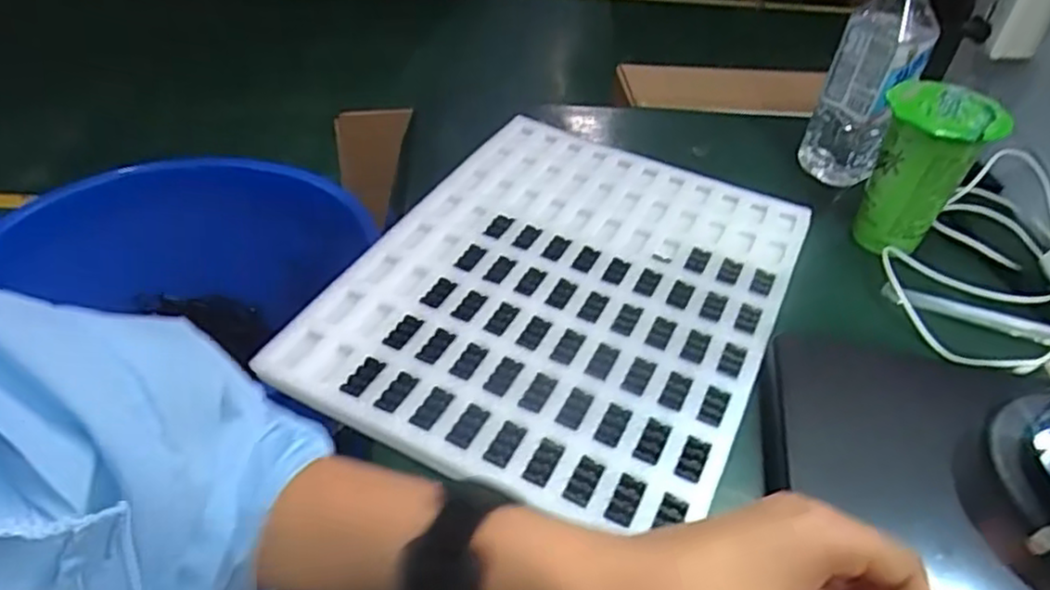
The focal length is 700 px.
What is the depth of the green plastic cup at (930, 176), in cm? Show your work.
Edges: (953, 84), (909, 254)
Real span ≈ 14.2 cm
Span in the image = √((953 − 909)² + (254 − 84)²) = 176 px
Depth = focal length × real span ÷ span in the image = 700 × 14.2 ÷ 176 = 56.5 cm
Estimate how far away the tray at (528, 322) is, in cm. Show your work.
Edges: (263, 346), (713, 502)
Real span ≈ 36.0 cm
Span in the image = √((713 − 263)² + (502 − 346)²) = 476 px
Depth = focal length × real span ÷ span in the image = 700 × 36.0 ÷ 476 = 52.9 cm
